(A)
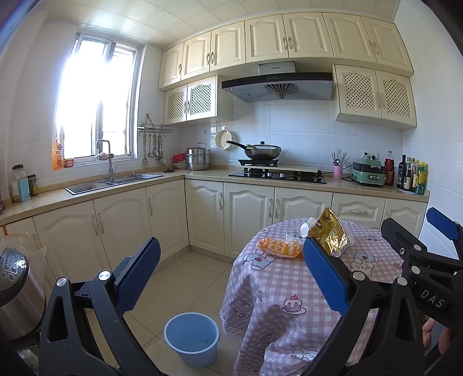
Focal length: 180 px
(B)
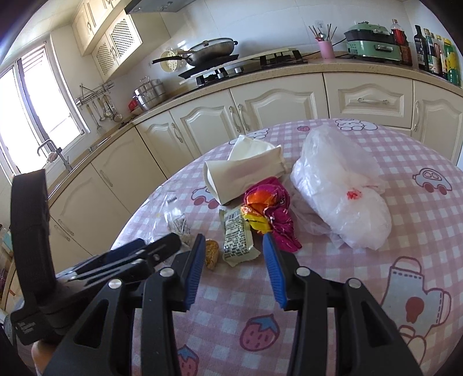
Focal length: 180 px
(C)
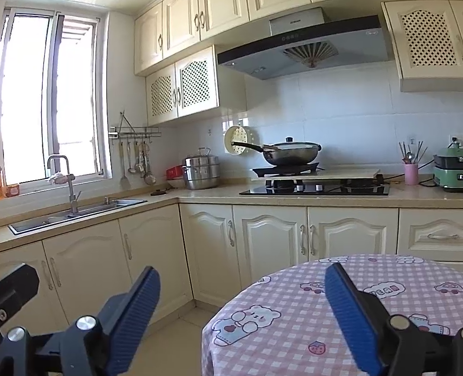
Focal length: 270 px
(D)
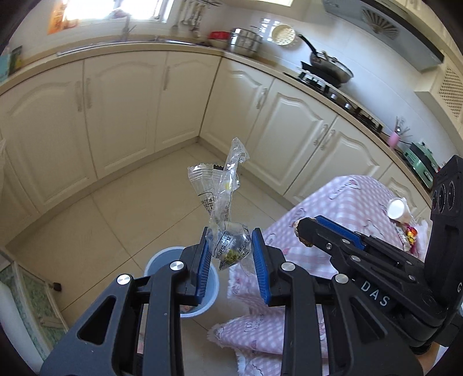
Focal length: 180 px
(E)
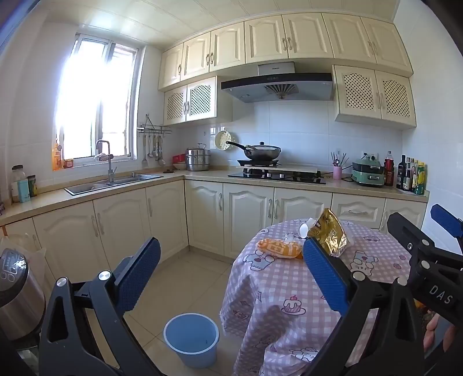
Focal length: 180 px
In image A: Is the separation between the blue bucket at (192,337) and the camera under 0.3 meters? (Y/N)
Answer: N
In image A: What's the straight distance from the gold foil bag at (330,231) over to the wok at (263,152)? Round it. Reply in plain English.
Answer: My estimate is 1.1 meters.
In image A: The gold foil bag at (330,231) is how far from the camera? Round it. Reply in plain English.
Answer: Roughly 0.4 meters from the viewpoint.
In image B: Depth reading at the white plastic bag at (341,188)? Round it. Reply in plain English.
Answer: Its depth is about 0.1 meters.
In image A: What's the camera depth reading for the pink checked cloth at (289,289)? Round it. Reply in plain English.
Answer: Close to 0.3 meters.
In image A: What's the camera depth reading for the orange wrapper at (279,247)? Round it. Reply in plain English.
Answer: Looks like 0.4 meters.
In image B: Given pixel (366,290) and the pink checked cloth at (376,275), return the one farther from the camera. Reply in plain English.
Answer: The pink checked cloth at (376,275), I'd say.
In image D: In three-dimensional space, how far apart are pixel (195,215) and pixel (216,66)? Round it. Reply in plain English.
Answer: My estimate is 1.0 meters.
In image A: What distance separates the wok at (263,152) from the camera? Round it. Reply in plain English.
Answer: The wok at (263,152) sits about 1.4 meters away.
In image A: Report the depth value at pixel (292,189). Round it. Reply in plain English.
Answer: Maybe 1.2 meters.
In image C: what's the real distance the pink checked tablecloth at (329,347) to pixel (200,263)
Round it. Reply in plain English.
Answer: It's about 1.3 meters.
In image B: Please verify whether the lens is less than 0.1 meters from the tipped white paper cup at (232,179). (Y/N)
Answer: N
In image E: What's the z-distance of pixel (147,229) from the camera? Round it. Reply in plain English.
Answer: It's roughly 1.2 meters from the lens.
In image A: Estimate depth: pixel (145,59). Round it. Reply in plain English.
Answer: About 1.5 meters.
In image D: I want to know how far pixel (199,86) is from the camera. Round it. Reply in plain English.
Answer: That's 1.0 meters.
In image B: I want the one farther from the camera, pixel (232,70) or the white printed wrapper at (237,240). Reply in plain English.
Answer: I'd go with pixel (232,70).
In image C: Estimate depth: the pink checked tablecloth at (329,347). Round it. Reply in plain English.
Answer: That's 0.3 meters.
